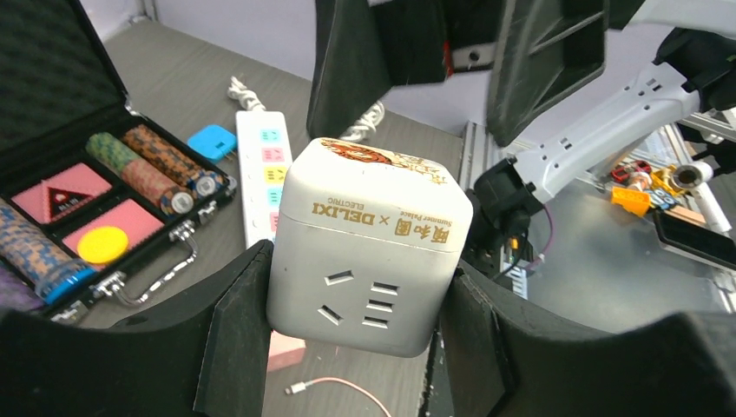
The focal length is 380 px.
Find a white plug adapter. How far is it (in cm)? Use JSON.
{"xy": [377, 208], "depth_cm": 10.4}
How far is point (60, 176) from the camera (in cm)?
48.5
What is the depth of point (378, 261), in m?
0.109
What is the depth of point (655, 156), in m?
0.896
